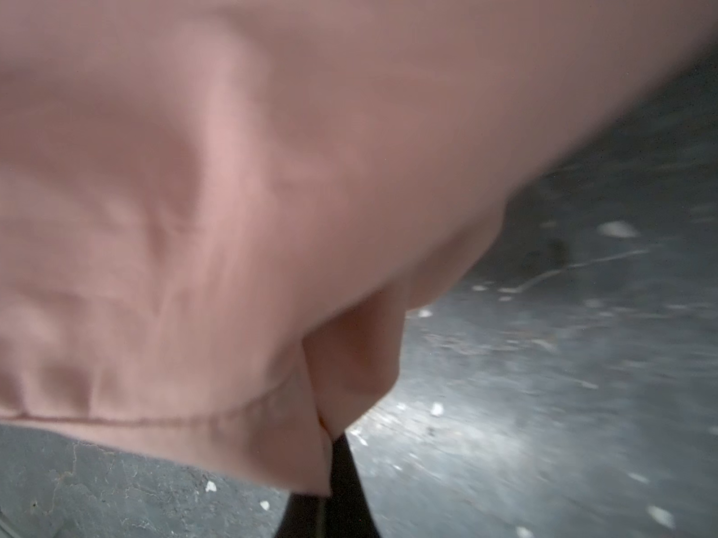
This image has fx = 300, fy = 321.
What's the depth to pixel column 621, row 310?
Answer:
It's roughly 12.6 cm from the lens.
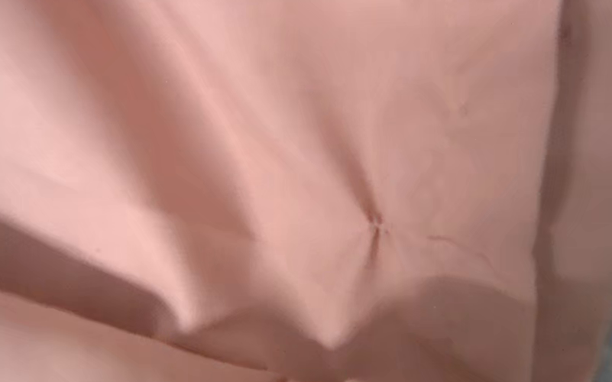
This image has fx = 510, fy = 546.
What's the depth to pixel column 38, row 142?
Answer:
It's roughly 12.1 cm from the lens.
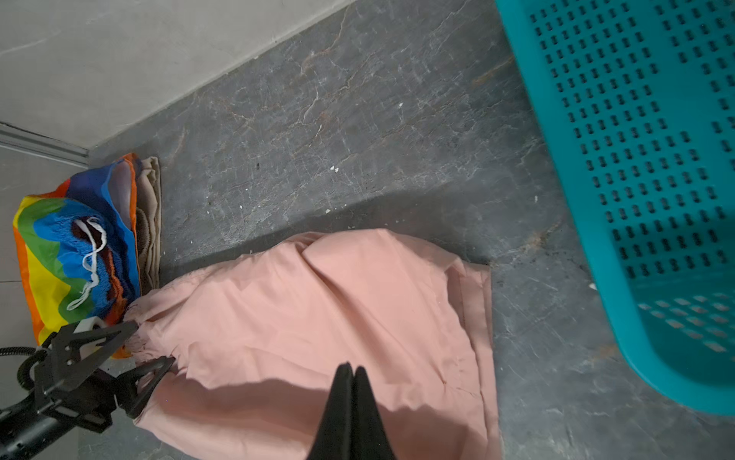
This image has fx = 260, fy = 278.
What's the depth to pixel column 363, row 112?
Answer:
It's roughly 33.0 cm from the lens.
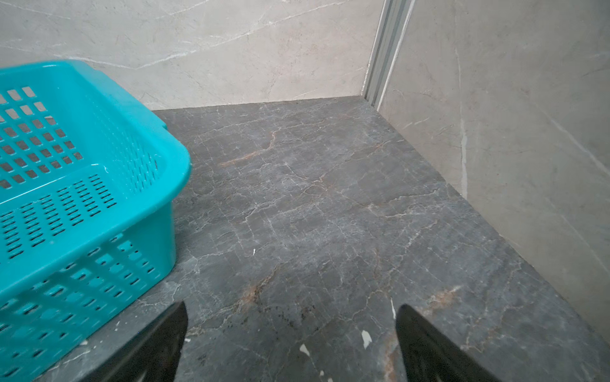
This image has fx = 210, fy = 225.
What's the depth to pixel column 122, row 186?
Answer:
It's roughly 23.6 cm from the lens.
